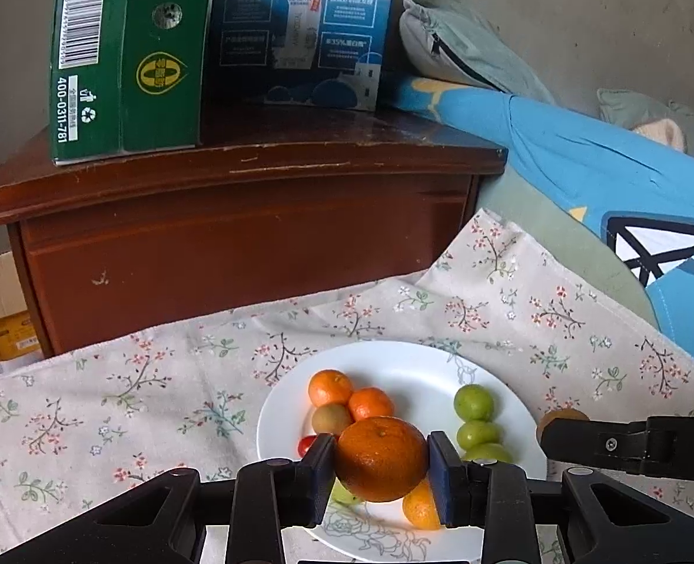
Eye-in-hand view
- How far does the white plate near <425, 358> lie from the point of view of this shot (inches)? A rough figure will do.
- Looks like 14 in.
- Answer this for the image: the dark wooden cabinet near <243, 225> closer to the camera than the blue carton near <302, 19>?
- Yes
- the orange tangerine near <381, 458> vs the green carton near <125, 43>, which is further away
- The green carton, by depth.
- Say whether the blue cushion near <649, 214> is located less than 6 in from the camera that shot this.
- No
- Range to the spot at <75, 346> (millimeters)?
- 337 mm.
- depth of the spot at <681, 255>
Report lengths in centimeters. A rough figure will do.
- About 28 cm from the camera.
